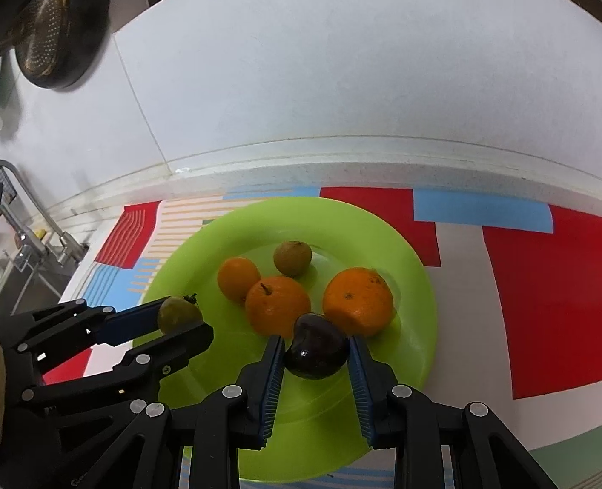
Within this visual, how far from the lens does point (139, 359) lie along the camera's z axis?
0.09 metres

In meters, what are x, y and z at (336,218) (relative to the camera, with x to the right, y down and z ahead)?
(0.029, -0.022, 0.211)

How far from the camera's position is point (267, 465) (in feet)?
0.33

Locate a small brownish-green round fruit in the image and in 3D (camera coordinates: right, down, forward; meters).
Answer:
(292, 258), at (-0.006, 0.009, 0.183)

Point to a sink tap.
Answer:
(35,233)

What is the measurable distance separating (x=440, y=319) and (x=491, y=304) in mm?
45

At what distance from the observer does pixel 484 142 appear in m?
0.18

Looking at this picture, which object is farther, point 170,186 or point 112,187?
point 112,187

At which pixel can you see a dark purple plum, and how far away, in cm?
(316, 353), 9.9 cm

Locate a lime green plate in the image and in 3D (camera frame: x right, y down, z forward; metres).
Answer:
(414, 344), at (0.064, 0.055, 0.129)

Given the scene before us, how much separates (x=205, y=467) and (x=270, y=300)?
0.11 metres

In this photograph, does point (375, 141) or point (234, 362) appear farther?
point (375, 141)

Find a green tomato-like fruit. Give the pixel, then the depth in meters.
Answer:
(178,313), 0.134 meters

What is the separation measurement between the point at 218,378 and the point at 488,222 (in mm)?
255

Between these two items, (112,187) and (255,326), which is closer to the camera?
(255,326)

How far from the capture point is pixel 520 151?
174 millimetres

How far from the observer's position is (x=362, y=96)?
0.19m

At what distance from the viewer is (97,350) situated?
0.19 m

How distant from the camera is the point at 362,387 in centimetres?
7.3

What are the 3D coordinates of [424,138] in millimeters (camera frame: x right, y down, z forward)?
(109, -99, 205)

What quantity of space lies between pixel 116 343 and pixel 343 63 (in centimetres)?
25.0

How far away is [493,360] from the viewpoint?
12.3cm
